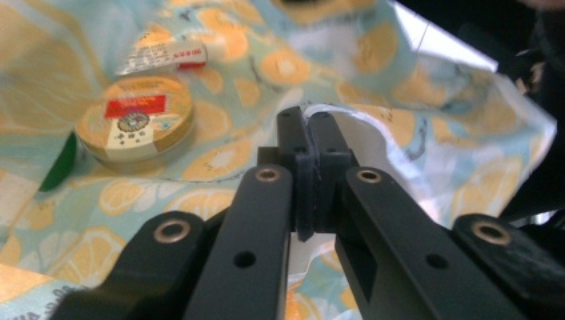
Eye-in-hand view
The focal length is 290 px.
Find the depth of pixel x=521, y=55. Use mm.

It's roughly 889 mm from the lens.

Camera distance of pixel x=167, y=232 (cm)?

6.1 cm, roughly.

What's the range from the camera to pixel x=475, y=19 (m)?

About 0.872 m.

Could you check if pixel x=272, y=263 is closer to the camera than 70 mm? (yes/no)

yes

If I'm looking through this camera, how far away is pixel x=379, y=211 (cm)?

6.6 cm, roughly.

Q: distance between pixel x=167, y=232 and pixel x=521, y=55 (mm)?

That's roughly 1178 mm.

